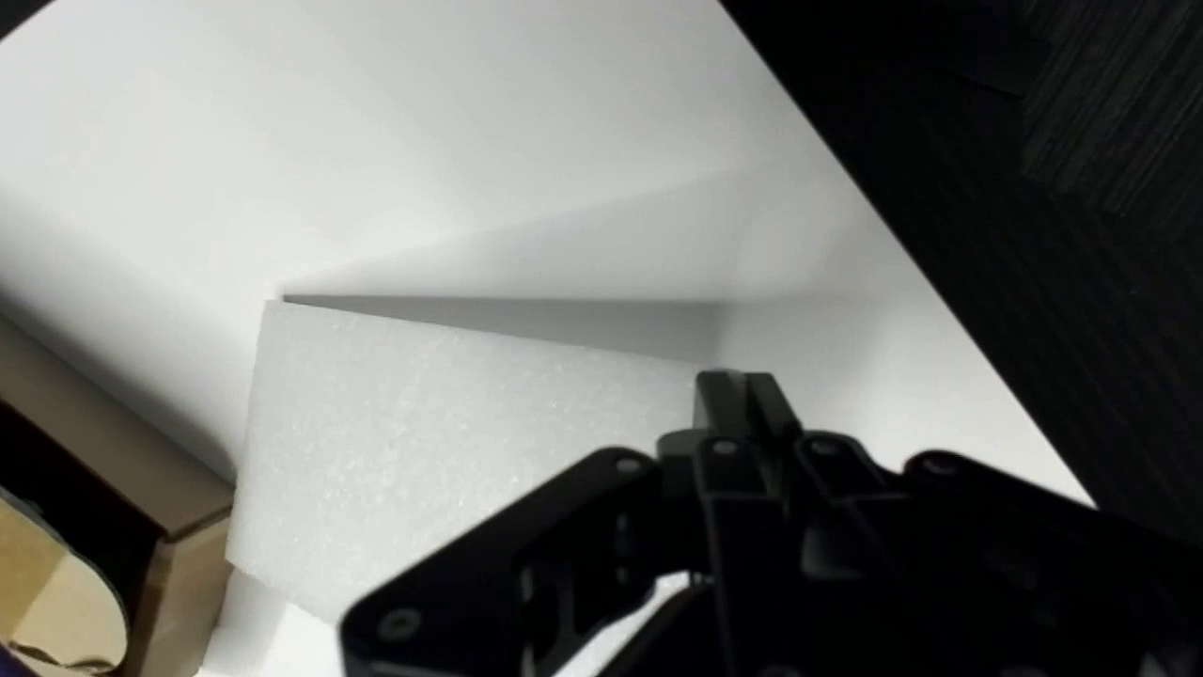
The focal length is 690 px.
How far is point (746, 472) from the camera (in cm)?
11.9
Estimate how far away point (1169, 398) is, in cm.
83.2
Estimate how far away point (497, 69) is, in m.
0.25
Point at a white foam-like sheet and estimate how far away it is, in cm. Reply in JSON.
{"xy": [419, 419], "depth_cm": 26.7}
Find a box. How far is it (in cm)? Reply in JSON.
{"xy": [135, 504], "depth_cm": 29.7}
